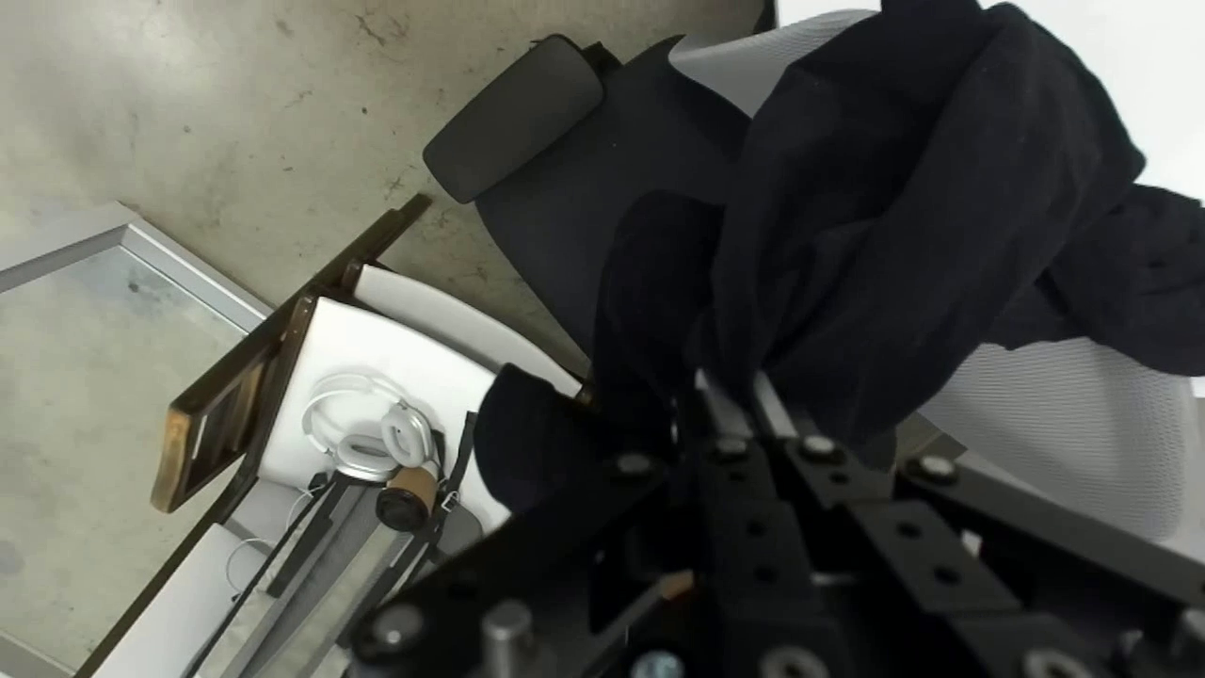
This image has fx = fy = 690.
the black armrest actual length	22.6 cm
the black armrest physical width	9.3 cm
